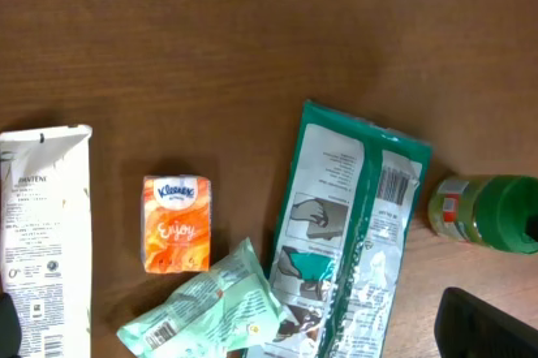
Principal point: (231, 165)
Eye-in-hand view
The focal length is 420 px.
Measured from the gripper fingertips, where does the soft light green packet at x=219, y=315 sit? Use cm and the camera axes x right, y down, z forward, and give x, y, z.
(-0.8, 8.4, 23.5)
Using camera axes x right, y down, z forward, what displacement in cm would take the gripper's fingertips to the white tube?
(-13.3, -3.1, 21.0)
